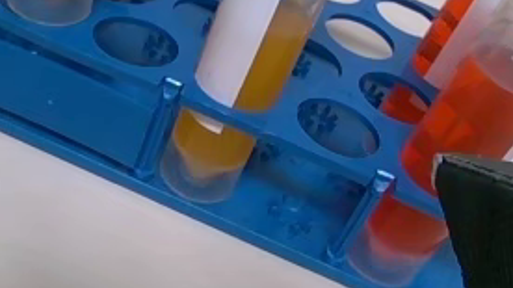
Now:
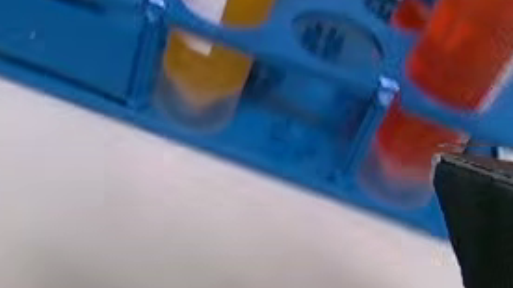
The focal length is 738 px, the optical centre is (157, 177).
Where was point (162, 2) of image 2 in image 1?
[178, 83]
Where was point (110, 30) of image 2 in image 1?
[126, 104]
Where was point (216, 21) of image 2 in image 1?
[229, 105]
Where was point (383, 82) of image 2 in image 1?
[380, 172]
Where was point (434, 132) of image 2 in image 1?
[424, 221]
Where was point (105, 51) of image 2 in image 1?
[118, 122]
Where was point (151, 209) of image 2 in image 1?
[153, 276]
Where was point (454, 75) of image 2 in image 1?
hidden
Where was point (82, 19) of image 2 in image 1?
[100, 91]
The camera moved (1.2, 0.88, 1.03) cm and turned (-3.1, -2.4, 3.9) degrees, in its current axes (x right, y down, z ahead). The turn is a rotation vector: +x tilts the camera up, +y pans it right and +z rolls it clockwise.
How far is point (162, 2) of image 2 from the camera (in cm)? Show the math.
In image 1: (178, 83)
Lens distortion: small
Without the rotation = (178, 83) rotated by (3.1, 2.4, -3.9) degrees = (201, 40)
Disparity in x = 201 - 162 = 39 px
Pixels from centre = 201 - 157 = 44 px
Depth = (focal length * move right - pixels from centre * move ahead) / disparity = (738 * 1.2 - 44 * 1.03) / 39 = (885.6 - 45.32) / 39 = 840.28 / 39 = 21.5 cm
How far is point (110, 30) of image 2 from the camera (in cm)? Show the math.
In image 1: (126, 104)
Lens distortion: small
Without the rotation = (126, 104) rotated by (3.1, 2.4, -3.9) degrees = (151, 65)
Disparity in x = 151 - 110 = 41 px
Pixels from centre = 151 - 157 = -6 px
Depth = (focal length * move right - pixels from centre * move ahead) / disparity = (738 * 1.2 - (-6) * 1.03) / 41 = (885.6 - (-6.18)) / 41 = 891.78 / 41 = 21.8 cm
